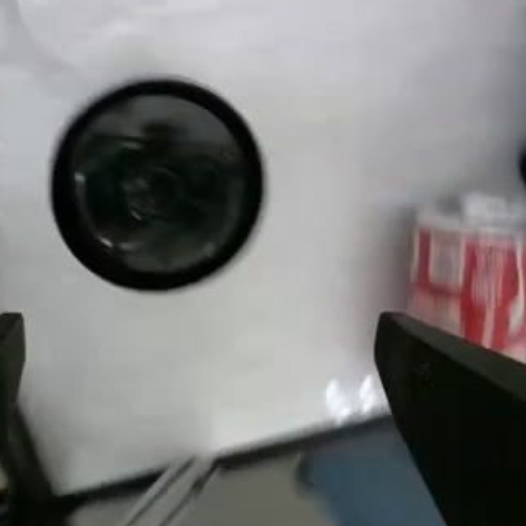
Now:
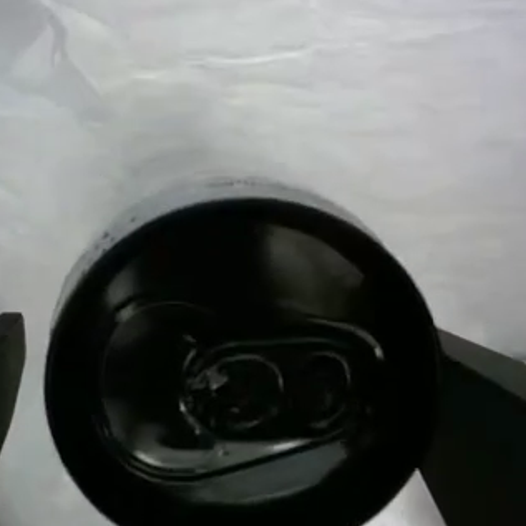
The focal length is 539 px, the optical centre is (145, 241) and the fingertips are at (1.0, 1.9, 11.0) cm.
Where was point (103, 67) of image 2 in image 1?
[53, 27]
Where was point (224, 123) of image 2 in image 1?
[161, 58]
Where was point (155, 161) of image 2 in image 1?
[106, 92]
